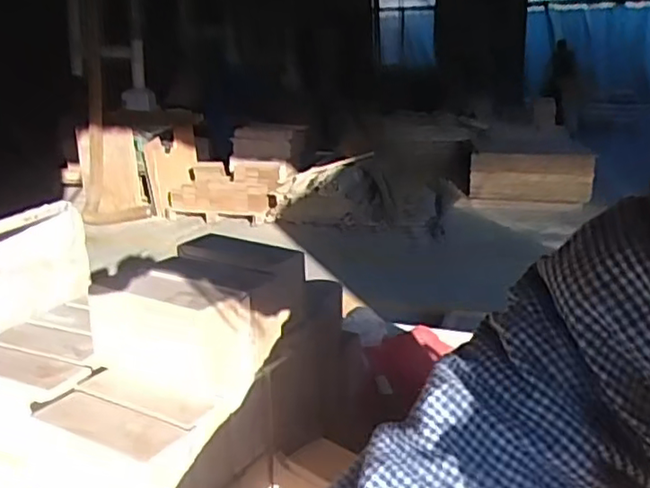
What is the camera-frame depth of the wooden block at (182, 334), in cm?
53.4
